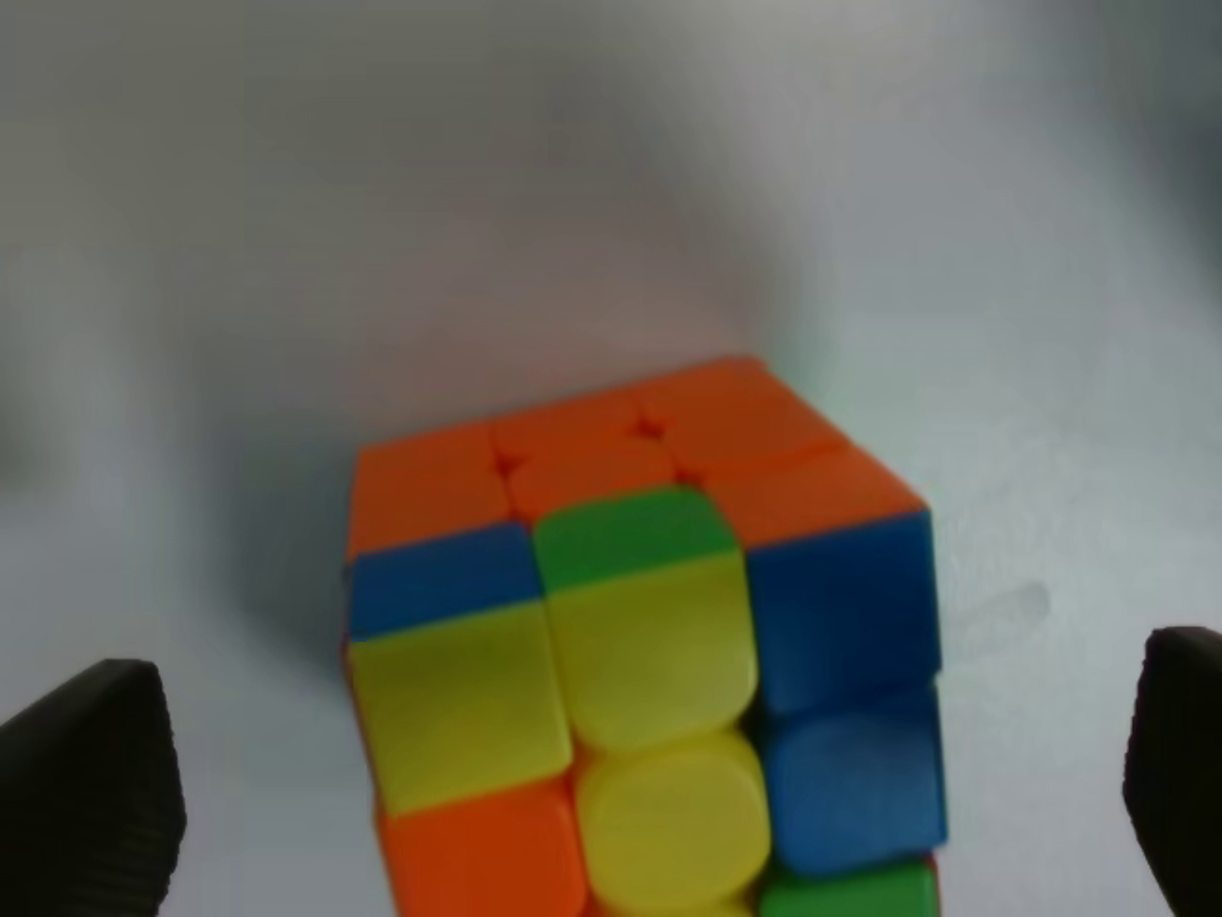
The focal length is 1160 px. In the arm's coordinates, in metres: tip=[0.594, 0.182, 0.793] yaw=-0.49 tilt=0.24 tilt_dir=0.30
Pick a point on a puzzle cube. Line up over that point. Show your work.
Puzzle cube: at (642, 648)
Where the gripper would land: (652, 731)
Error right in the image ~ -0.003 m
Error up in the image ~ 0.013 m
Image right, in the arm's axes = (cos(yaw), sin(yaw)) = (cos(-0.49), sin(-0.49)) = (0.882, -0.471)
Image up, in the arm's axes = (-sin(yaw), cos(yaw)) = (0.471, 0.882)
Move = error right * image right + error up * image up = -0.003 * (0.882, -0.471) + 0.013 * (0.471, 0.882) = (0.003, 0.013) m
Goal = tip + move = (0.594, 0.182) + (0.003, 0.013) = (0.597, 0.195) m
Distance to move = sqrt(0.003**2 + 0.013**2) = 0.013 m
Lined up before moving (within 0.02 m)? 0.013 < 0.02, so yes
